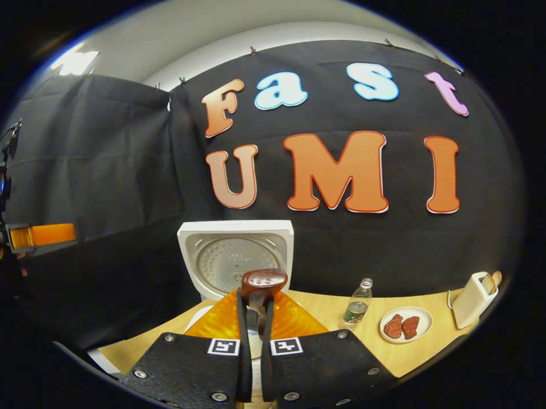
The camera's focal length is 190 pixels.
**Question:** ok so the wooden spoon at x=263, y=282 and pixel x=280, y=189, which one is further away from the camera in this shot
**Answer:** Pixel x=280, y=189 is farther.

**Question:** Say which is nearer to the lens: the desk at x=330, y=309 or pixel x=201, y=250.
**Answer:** Pixel x=201, y=250 is closest.

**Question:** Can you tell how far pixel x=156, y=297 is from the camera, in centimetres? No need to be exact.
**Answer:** About 66 cm.

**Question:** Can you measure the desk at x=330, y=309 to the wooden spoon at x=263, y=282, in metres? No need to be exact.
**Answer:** Roughly 0.60 m in a straight line.

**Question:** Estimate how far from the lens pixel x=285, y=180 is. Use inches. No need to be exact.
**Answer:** Around 27 in.

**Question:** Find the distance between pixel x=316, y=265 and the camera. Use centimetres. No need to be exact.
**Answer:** 68 cm from the camera.

